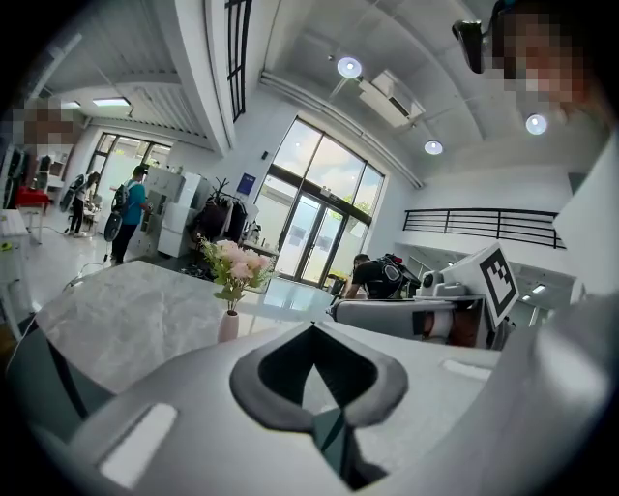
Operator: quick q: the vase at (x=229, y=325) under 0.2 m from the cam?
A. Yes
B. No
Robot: B.
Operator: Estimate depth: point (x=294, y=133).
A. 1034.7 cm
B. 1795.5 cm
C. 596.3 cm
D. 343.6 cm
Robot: D.
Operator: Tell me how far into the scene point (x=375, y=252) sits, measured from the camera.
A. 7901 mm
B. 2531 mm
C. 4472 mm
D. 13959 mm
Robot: C.
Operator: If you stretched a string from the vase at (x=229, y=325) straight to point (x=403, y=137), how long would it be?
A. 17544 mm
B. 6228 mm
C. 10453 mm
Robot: B.
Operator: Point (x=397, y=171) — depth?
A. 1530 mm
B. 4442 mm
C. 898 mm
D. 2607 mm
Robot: B.
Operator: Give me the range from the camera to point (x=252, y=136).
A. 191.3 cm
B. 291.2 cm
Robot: B.
